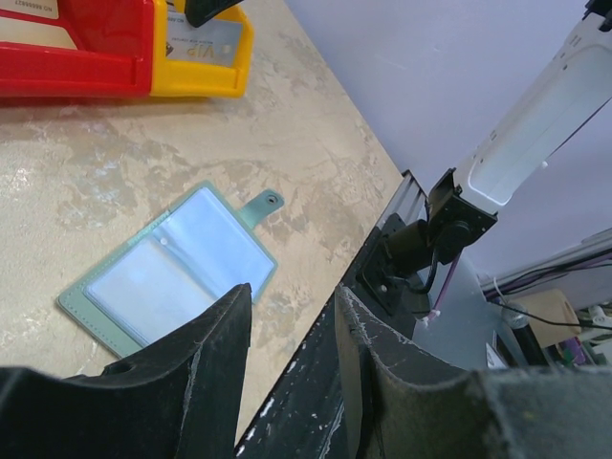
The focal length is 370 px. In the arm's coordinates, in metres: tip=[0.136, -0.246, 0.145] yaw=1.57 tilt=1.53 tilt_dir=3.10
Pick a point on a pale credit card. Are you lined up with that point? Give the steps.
Pale credit card: pixel (211, 43)
Spot straight below the gripper: (141, 373)
Error right in the image ≈ -0.041 m (as if seen from straight overhead; perspective puts the point's pixel right of the landing spot)
Error up in the image ≈ 0.283 m
Image right, in the arm's axes = (cos(yaw), sin(yaw)) = (cos(1.57), sin(1.57)) = (0.001, 1.000)
Image up, in the arm's axes = (-sin(yaw), cos(yaw)) = (-1.000, 0.001)
Move = error right · image right + error up · image up = -0.041 · (0.001, 1.000) + 0.283 · (-1.000, 0.001) = (-0.283, -0.041) m
Target = tip + move = (0.136, -0.246) + (-0.283, -0.041) = (-0.147, -0.287) m
Length of the move = √((-0.283)² + (-0.041)²) = 0.286 m
Lined up (within 0.02 m)? 0.286 ≥ 0.02, so no
